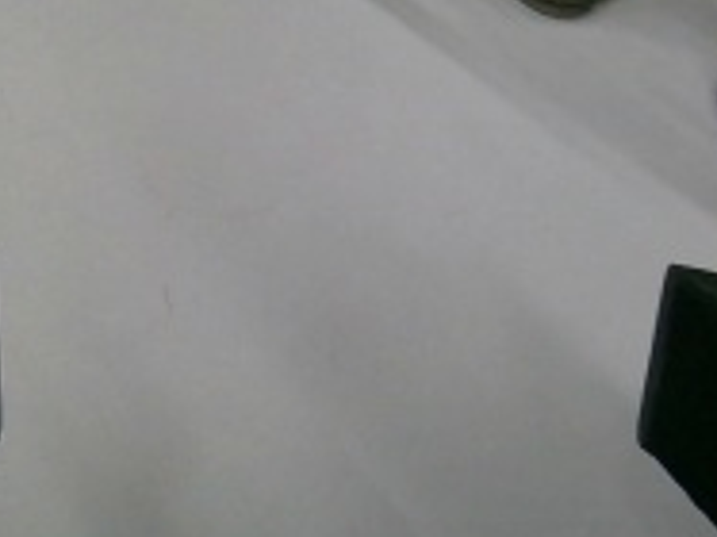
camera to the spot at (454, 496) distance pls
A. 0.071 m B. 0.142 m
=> B
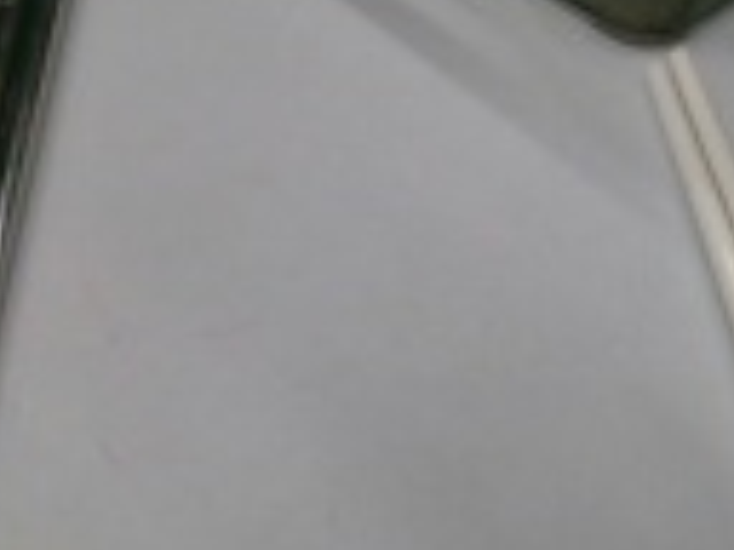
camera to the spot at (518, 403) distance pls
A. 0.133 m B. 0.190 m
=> B
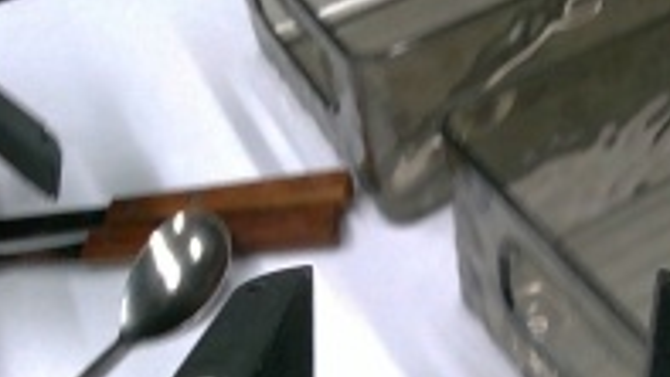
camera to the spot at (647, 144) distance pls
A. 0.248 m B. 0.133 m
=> A
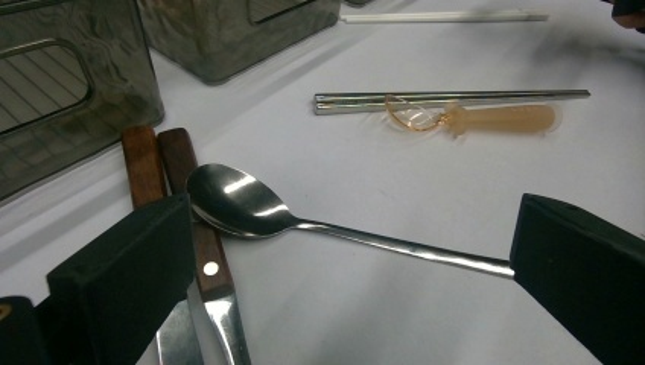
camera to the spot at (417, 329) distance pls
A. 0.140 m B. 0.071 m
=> A
